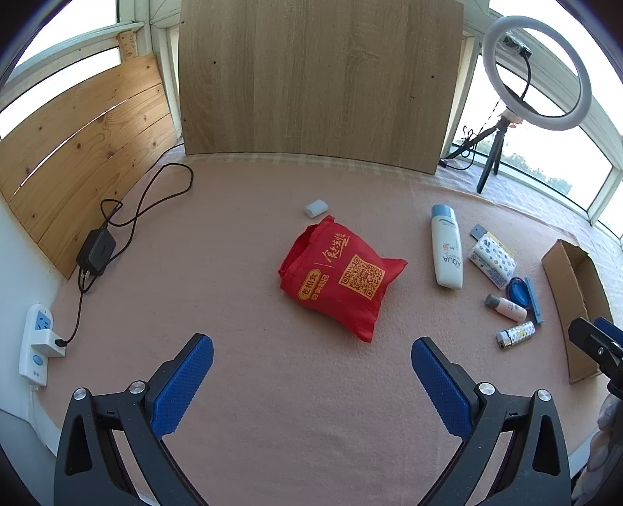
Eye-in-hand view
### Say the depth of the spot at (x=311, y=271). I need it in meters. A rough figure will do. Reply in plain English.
I'd say 0.23 metres.

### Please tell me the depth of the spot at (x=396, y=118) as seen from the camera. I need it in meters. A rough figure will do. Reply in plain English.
Roughly 0.37 metres.

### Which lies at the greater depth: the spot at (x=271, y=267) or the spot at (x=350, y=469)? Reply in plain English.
It would be the spot at (x=271, y=267).

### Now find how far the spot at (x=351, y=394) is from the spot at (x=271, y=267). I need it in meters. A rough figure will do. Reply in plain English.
approx 0.17 metres

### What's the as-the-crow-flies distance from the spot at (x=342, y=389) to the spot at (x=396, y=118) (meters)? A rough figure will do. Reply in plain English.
My estimate is 0.44 metres.

